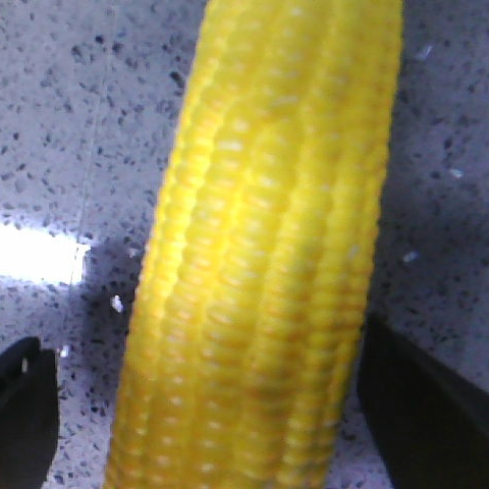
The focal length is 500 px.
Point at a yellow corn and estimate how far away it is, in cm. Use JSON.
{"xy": [247, 320], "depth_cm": 9.2}
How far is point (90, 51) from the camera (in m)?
0.131
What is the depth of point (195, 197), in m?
0.095
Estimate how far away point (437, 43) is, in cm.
12.8
